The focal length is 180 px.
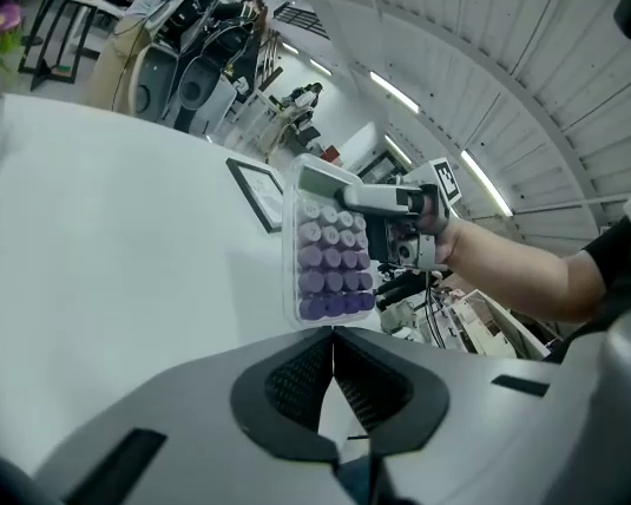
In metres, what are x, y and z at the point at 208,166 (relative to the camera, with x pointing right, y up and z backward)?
(-0.219, 0.167, -0.308)

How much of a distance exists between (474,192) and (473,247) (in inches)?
171.52

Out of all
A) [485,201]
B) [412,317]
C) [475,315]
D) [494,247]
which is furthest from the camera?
[485,201]

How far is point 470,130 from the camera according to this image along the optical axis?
1808 millimetres

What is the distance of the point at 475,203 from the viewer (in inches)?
121.39

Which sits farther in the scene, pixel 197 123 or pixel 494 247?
pixel 197 123

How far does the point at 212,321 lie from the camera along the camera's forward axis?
0.18 metres

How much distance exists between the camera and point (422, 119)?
2.56 metres

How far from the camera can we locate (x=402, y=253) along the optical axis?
0.22 m

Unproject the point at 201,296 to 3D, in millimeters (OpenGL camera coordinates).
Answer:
(-129, -51, -184)

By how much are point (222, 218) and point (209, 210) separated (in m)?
0.03

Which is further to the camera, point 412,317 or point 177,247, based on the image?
point 412,317

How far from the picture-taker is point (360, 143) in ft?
13.26

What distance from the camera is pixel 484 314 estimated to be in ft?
5.60

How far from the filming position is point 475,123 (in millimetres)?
1593

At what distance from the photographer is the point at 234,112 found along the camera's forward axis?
9.253ft

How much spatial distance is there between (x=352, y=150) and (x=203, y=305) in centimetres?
494.2

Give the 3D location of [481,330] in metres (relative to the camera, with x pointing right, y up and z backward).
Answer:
(1.666, -0.852, -1.319)

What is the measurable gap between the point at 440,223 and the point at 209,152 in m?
0.46

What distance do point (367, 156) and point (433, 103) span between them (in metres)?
2.13

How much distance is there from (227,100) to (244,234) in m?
2.29

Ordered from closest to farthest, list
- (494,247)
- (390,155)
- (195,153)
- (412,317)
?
(494,247) < (195,153) < (412,317) < (390,155)

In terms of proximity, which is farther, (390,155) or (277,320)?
(390,155)
